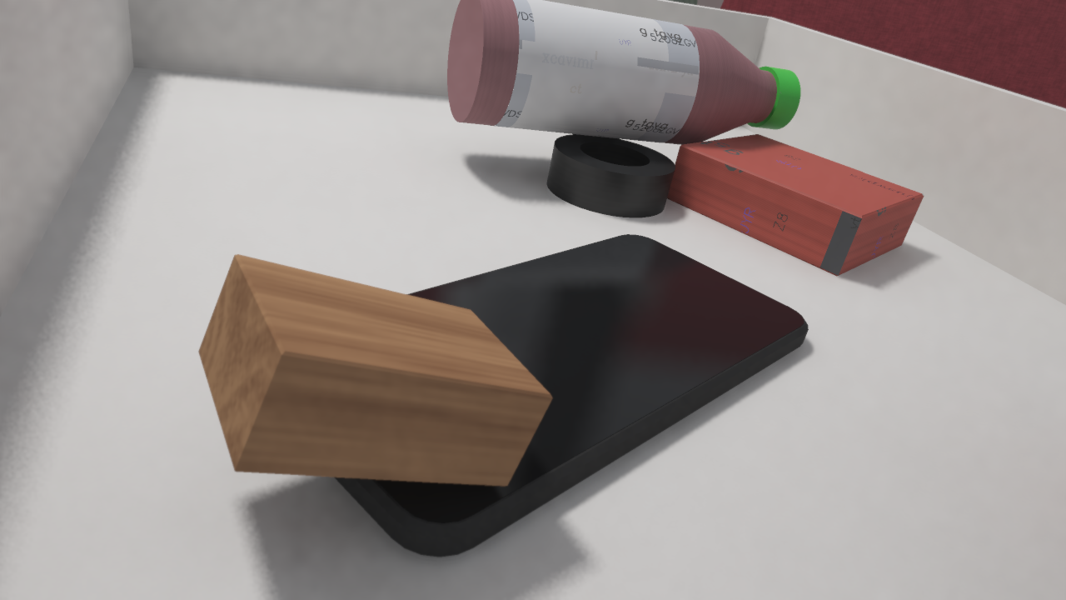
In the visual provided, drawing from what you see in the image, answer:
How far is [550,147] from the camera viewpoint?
384mm

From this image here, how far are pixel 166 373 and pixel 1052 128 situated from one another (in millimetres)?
355

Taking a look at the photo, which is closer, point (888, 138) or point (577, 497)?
point (577, 497)

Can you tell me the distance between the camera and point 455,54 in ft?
1.060

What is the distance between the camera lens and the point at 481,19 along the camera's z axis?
0.288 meters

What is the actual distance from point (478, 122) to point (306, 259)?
118 mm

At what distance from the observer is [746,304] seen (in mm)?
236

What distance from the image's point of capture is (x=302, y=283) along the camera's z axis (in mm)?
130

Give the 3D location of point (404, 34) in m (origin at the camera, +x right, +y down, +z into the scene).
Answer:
(-0.074, -0.152, 0.417)

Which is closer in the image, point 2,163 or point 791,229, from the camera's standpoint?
point 2,163

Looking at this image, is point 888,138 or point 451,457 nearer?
point 451,457

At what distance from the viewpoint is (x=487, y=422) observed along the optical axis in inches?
5.11

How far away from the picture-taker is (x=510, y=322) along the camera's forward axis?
0.200 metres

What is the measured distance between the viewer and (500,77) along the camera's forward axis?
0.961 feet

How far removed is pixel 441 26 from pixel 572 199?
173mm

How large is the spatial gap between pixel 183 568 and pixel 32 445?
46 mm

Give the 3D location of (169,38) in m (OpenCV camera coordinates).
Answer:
(-0.191, -0.137, 0.380)
